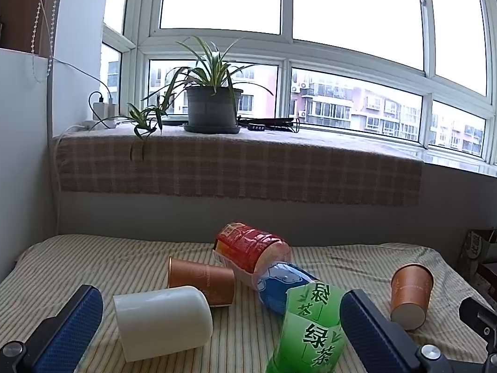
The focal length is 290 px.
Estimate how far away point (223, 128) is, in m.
0.69
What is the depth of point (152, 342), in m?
0.25
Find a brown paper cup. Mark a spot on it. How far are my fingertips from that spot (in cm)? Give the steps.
Where the fingertips would meet: at (218, 283), depth ≈ 13.1 cm
Brown paper cup: at (216, 282), depth ≈ 34.6 cm
Ahead = object depth − fingertip depth = 34.6 − 13.1 = 21.5 cm
Right of the fingertips ≈ -0.4 cm
Down from the fingertips ≈ 5.7 cm
Distance = √(ahead² + right² + down²) = √(21.5² + (-0.4)² + 5.7²) = 22.2 cm
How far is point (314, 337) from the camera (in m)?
0.18
